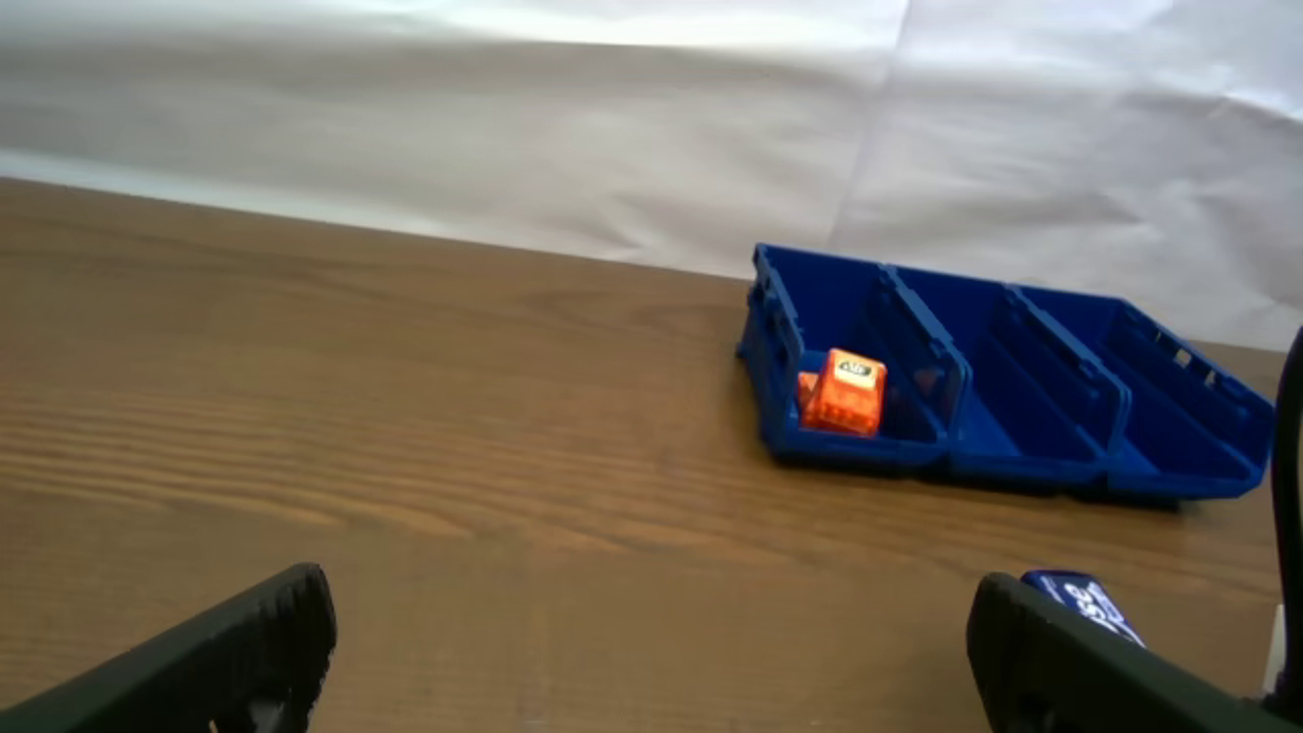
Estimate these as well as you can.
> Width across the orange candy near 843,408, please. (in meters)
It measures about 0.041 meters.
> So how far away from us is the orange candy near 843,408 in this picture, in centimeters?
The depth is 38.5 centimeters.
